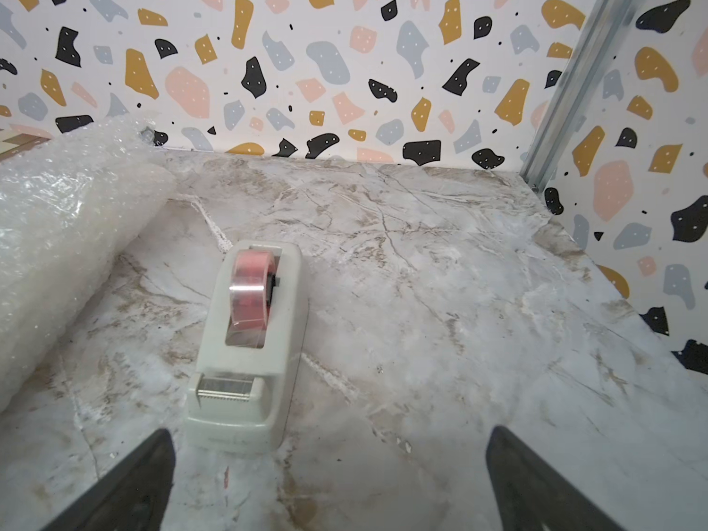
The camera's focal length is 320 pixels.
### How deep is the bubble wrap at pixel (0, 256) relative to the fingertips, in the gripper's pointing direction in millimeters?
Projected onto the approach axis, the distance from the fingertips to the bubble wrap comes to 88 mm.

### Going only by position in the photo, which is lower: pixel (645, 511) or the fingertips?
Pixel (645, 511) is lower in the photo.

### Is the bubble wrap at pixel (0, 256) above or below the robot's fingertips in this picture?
In the picture, the bubble wrap at pixel (0, 256) is above the robot's fingertips.

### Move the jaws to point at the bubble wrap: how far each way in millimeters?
The alignment correction needed for the bubble wrap in the gripper's frame is 178 mm left and 16 mm up.

